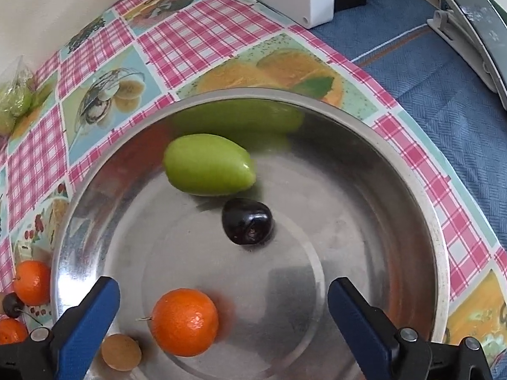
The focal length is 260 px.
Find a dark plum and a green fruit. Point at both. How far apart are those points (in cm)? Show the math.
Dark plum: pixel (247, 221), depth ≈ 13.0 cm
Green fruit: pixel (208, 165), depth ≈ 13.8 cm
Difference in the image plane ≈ 3.5 cm
Depth difference = 13.8 − 13.0 = 0.8 cm
Straight-line distance = √(difference in the image plane² + depth difference²) = √(3.5² + 0.8²) = 3.6 cm
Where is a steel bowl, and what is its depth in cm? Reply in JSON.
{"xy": [429, 213], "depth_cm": 9.3}
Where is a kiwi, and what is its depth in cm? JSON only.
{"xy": [121, 352], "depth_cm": 13.5}
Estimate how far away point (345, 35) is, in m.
0.173
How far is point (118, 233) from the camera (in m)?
0.175
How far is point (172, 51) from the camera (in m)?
0.224
